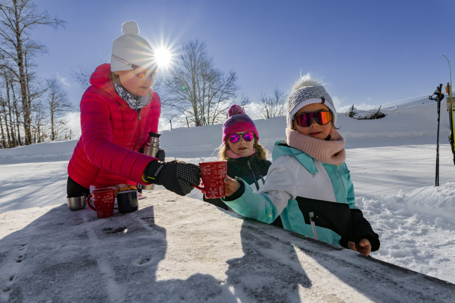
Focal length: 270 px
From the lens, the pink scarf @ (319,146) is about 106.2cm away.
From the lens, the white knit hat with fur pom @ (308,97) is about 114.2cm away.
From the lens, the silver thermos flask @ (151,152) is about 145.2cm away.
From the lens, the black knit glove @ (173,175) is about 86.7cm away.
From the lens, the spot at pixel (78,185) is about 150.9cm away.
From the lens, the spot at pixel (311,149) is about 107.2cm away.
